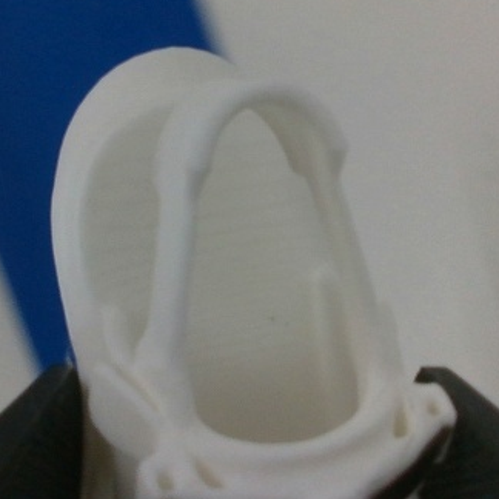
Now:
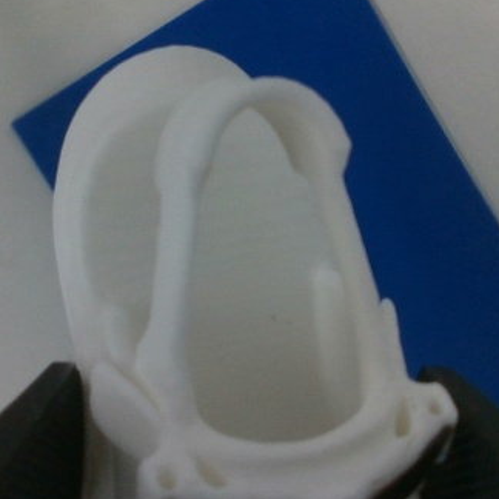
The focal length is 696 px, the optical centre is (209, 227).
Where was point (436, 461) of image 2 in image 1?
on the gripper
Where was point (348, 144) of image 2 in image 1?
moved
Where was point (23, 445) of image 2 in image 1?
on the gripper
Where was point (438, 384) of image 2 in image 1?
on the gripper
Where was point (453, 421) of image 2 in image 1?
on the gripper
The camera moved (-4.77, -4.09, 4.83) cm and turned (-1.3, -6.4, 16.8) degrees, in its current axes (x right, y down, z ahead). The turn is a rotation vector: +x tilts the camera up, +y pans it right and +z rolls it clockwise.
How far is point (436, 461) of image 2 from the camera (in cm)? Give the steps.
Same point in image 1: it moves with the camera, so can't triangulate
Depth by eye ≈ 10.3 cm
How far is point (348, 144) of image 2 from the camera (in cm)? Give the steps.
Same point in image 1: it moved, so can't triangulate
Depth by eye ≈ 18.4 cm
